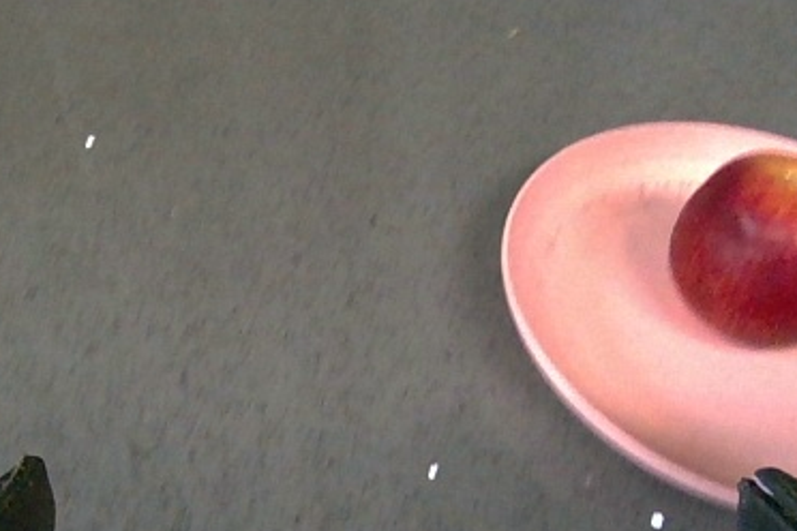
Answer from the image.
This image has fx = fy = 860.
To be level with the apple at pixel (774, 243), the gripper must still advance 22.9 cm.
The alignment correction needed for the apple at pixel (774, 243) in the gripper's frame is 17.6 cm right and 7.5 cm down.
